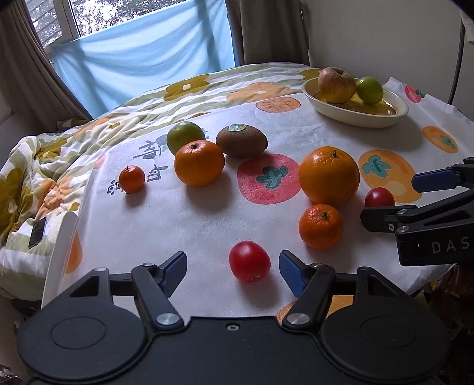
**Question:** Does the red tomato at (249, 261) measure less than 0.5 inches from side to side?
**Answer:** No.

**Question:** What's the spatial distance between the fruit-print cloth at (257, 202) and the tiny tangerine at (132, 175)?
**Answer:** Approx. 6.3 inches.

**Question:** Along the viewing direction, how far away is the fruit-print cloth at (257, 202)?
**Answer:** Approx. 8.9 inches.

